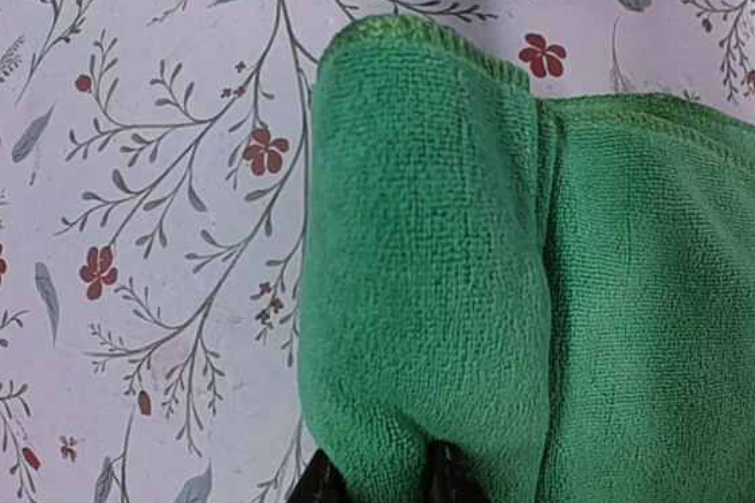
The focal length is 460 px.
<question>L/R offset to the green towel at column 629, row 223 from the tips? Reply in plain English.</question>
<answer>Seen from the wrist camera, the green towel at column 629, row 223 is offset from the fingertips by 67 millimeters to the right.</answer>
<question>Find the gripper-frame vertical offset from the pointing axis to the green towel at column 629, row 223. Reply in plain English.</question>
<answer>The TCP, moving up or down in the gripper frame to center on the green towel at column 629, row 223, needs to go 40 millimeters up.</answer>
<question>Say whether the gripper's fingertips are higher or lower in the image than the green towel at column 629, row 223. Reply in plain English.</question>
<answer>In the image, the gripper's fingertips appear lower than the green towel at column 629, row 223.</answer>
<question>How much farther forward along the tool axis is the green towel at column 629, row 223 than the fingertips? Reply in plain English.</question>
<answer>In the pointing direction, the distance still to close between the jaws and the green towel at column 629, row 223 is 40 millimeters.</answer>
